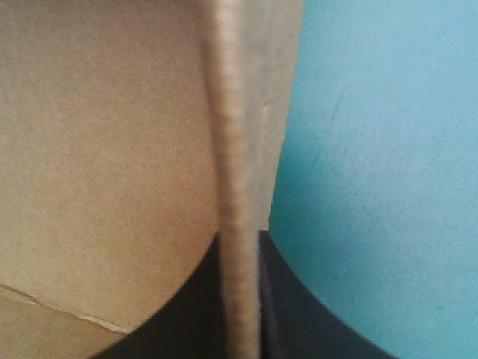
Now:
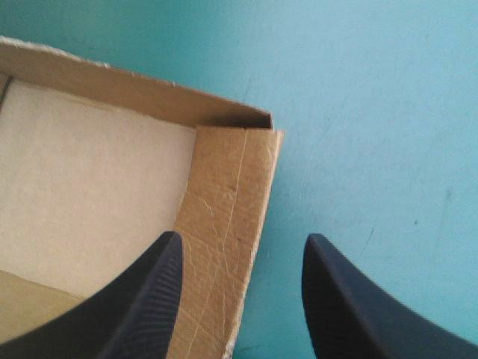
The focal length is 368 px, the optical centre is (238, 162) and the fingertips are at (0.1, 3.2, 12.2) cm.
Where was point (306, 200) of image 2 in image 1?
[407, 238]
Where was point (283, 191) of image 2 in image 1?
[378, 224]
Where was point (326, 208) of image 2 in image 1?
[432, 250]
